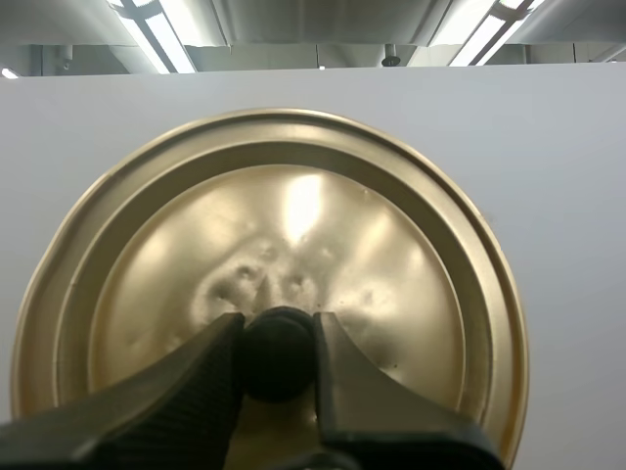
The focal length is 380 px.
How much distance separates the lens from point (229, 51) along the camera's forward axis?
9.717 feet

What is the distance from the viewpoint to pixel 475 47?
8.384ft

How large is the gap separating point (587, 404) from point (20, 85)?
0.708 metres

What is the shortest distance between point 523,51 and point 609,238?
8.807ft

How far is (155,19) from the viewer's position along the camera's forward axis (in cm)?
266.0

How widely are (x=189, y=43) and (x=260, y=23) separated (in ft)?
2.281

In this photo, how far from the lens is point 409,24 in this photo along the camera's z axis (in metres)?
2.605

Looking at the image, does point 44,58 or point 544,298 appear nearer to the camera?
point 544,298

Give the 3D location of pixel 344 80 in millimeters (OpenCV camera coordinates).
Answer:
(29, -179, 442)

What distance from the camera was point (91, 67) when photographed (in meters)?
2.868

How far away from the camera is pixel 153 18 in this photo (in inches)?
104.37

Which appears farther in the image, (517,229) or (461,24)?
(461,24)

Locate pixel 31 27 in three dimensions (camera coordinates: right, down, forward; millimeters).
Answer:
(-2135, -1527, 2797)

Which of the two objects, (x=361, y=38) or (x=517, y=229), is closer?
(x=517, y=229)

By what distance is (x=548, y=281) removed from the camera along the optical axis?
16.39 inches

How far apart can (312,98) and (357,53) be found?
111.11 inches

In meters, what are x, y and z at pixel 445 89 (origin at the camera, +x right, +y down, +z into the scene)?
(0.148, -0.170, 0.446)

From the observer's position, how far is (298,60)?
9.710ft

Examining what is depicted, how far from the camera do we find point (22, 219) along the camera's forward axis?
0.398m

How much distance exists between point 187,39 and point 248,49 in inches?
19.84

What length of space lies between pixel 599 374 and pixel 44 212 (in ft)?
2.027
